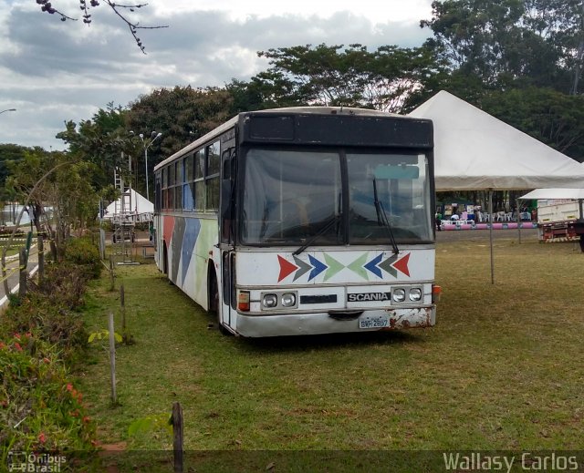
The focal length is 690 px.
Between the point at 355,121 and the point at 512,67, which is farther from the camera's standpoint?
the point at 512,67

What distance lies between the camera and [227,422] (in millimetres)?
5664

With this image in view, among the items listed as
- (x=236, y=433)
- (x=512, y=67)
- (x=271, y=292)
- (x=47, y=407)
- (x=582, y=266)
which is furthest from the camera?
(x=512, y=67)

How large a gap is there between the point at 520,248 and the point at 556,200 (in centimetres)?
850

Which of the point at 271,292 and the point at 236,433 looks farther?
the point at 271,292

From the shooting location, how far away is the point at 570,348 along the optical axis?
809 centimetres

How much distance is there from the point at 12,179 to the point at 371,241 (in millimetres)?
14085

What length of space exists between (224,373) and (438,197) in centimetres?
4283

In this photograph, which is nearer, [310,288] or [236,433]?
[236,433]

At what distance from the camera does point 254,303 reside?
769 centimetres

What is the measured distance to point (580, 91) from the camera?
60094 millimetres

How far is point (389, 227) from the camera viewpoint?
809cm

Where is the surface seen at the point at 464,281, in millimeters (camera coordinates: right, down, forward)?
(3790, 985, 15242)

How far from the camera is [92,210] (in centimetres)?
2716

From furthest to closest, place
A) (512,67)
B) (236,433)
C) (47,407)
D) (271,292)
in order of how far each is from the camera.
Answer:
(512,67)
(271,292)
(236,433)
(47,407)

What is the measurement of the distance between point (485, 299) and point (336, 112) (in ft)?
18.6

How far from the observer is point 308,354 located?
8055 millimetres

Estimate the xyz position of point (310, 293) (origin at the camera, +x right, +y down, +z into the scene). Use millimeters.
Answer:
(212, 652, 7852)

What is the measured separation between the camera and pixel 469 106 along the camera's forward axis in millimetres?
12172

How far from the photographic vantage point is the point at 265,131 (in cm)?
778

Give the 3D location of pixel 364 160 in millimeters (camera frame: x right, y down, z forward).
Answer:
(846, -884, 8070)

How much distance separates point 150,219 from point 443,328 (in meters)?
29.3

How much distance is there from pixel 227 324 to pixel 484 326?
3682 millimetres
